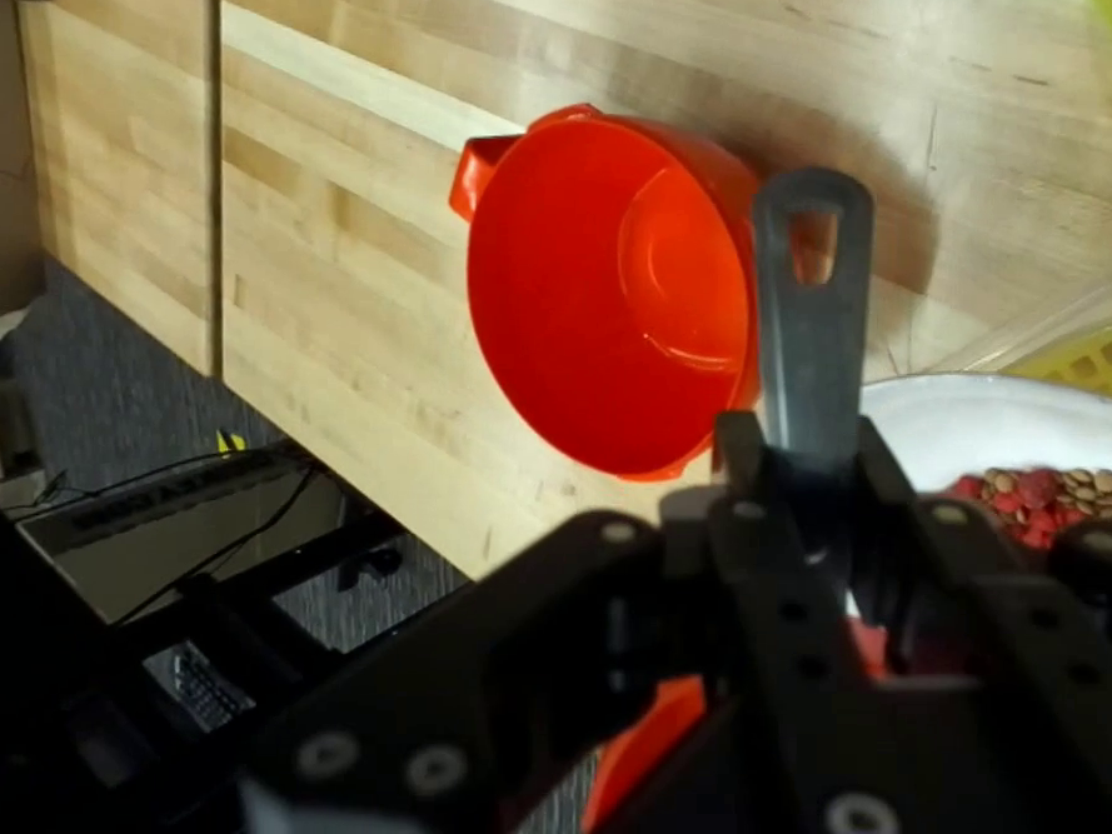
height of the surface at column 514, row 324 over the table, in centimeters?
About 6.3 centimeters
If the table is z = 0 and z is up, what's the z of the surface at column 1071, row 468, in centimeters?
About 9.5 centimeters
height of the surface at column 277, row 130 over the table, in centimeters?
About 0.0 centimeters
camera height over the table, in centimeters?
About 33.6 centimeters
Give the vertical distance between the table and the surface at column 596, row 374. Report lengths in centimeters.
About 4.0 centimeters
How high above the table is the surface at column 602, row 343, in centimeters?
About 2.6 centimeters
